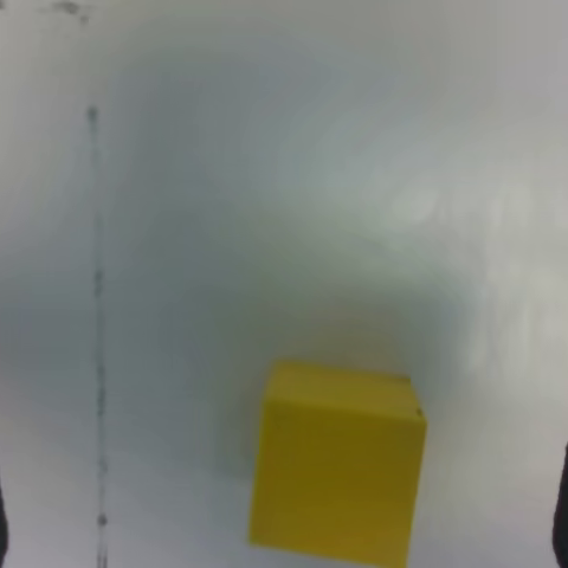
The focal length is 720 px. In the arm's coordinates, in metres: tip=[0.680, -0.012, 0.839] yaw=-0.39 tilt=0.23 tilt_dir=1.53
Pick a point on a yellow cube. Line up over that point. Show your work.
Yellow cube: at (336, 466)
Going straight down, the gripper lands at: (300, 324)
Gap right in the picture ~ 0.010 m
Gap up in the picture ~ -0.028 m
Picture right, in the arm's axes = (cos(yaw), sin(yaw)) = (cos(-0.39), sin(-0.39)) = (0.925, -0.380)
Picture up, in the arm's axes = (-sin(yaw), cos(yaw)) = (0.380, 0.925)
Move = gap right * picture right + gap up * picture up = 0.010 * (0.925, -0.380) + (-0.028) * (0.380, 0.925) = (-0.001, -0.030) m
Goal = tip + move = (0.680, -0.012) + (-0.001, -0.030) = (0.679, -0.042) m
Distance to move = sqrt((-0.001)**2 + (-0.030)**2) = 0.030 m
Lined up already (within 0.02 m)? 0.030 >= 0.02, so no
